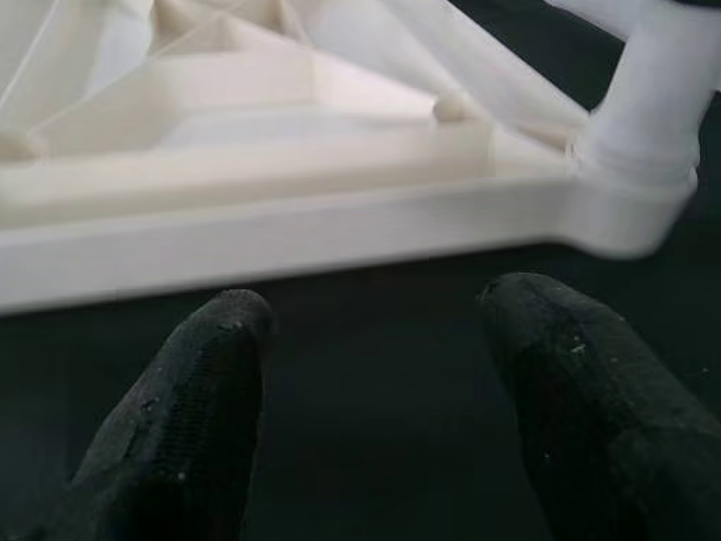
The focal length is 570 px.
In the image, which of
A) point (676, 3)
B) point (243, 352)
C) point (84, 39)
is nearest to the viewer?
point (243, 352)

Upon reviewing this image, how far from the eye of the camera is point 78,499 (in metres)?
0.056

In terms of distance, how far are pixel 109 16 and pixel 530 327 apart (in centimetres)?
43.8

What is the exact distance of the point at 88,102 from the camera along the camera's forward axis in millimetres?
263

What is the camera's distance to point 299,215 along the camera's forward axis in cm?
21.5

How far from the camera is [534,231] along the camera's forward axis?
0.800 feet

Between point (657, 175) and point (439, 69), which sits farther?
point (439, 69)

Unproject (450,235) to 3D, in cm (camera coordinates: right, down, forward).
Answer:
(3.7, -1.5, 23.6)

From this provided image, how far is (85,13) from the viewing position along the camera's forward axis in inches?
15.93

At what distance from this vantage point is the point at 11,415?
17.6 centimetres

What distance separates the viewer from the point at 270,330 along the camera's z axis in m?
0.095

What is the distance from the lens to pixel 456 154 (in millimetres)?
256

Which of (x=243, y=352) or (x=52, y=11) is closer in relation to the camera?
(x=243, y=352)

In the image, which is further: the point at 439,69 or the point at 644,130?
the point at 439,69

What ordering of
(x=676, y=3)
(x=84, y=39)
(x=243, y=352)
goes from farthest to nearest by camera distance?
1. (x=84, y=39)
2. (x=676, y=3)
3. (x=243, y=352)

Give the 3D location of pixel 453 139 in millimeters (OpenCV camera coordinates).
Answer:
(41, -59, 254)

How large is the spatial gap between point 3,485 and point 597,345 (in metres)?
0.165

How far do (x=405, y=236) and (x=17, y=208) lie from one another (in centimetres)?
15.5

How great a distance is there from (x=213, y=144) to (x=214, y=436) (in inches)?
9.49

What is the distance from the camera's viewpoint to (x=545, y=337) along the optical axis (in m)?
0.077

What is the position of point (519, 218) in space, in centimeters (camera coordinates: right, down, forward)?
(6.6, -2.2, 23.8)

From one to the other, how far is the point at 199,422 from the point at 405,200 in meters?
0.167

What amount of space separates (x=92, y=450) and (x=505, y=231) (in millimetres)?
203
